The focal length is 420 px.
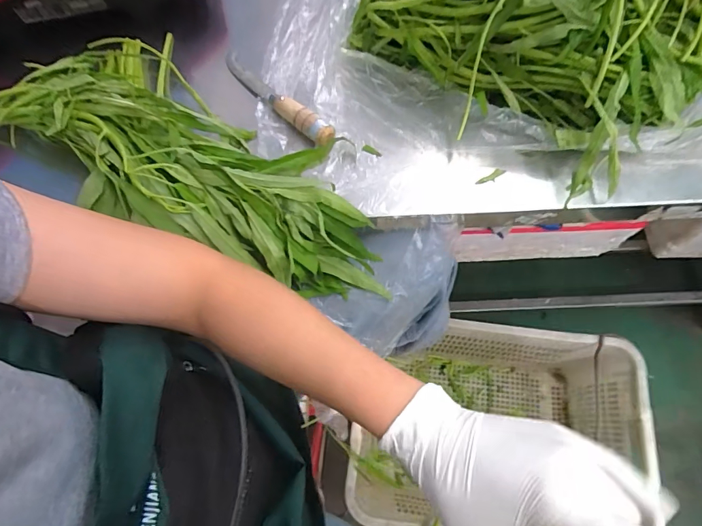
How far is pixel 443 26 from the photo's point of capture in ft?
1.428

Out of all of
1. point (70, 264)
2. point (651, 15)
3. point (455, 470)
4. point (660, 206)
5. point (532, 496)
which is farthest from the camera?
point (660, 206)

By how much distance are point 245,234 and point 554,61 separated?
350 mm

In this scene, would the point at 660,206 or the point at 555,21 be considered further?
the point at 660,206

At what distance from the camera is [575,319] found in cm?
116.4

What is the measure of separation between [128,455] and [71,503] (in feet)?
0.117

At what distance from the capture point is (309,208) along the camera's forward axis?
43.9 cm

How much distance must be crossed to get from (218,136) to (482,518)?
0.435m

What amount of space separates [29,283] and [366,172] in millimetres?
320

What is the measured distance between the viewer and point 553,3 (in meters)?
0.385

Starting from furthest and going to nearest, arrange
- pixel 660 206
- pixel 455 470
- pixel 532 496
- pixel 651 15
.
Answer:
1. pixel 660 206
2. pixel 651 15
3. pixel 455 470
4. pixel 532 496

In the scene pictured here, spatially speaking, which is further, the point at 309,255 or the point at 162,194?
the point at 309,255

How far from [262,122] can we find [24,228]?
0.297 metres

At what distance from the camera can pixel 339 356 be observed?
286 millimetres

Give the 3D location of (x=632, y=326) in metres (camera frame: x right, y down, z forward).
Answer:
(0.766, 0.173, 1.142)

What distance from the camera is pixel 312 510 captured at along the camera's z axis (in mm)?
419

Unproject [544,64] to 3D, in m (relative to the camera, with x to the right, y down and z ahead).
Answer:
(0.194, -0.199, 0.421)

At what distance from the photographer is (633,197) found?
1.422 feet

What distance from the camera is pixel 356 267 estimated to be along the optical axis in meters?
0.453

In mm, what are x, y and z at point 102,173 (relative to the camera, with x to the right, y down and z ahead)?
(-247, -89, 417)

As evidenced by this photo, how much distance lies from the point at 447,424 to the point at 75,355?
24.0 centimetres

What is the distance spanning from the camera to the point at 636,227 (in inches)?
34.88

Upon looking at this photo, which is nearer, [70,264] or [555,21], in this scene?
[70,264]
